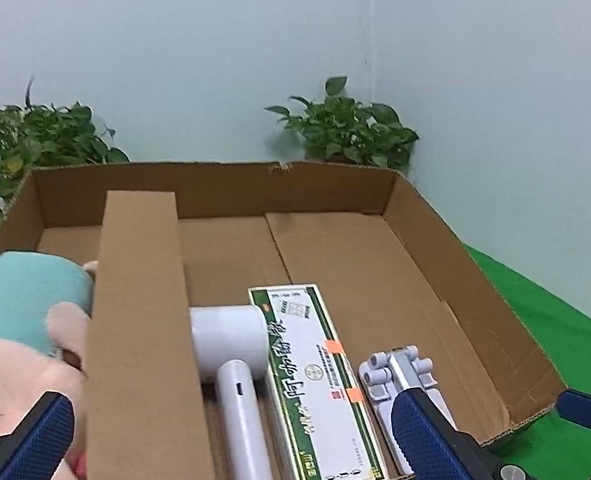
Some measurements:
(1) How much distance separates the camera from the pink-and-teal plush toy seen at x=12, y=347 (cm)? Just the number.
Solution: 17.9
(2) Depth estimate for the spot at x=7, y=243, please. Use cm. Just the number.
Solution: 29.5
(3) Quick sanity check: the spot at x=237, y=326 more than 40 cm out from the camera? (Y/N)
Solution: N
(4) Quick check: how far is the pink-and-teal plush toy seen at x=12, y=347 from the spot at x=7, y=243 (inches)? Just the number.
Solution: 6.6
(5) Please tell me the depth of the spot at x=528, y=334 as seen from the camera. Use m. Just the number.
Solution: 0.327
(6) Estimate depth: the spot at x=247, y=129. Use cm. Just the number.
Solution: 121.4
